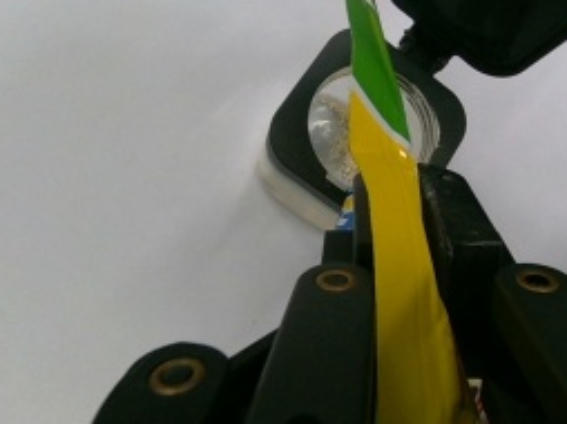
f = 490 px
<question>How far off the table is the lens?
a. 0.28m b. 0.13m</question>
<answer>a. 0.28m</answer>
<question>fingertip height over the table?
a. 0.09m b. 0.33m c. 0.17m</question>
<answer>c. 0.17m</answer>
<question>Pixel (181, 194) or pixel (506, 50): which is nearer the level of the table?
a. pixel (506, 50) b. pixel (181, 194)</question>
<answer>b. pixel (181, 194)</answer>
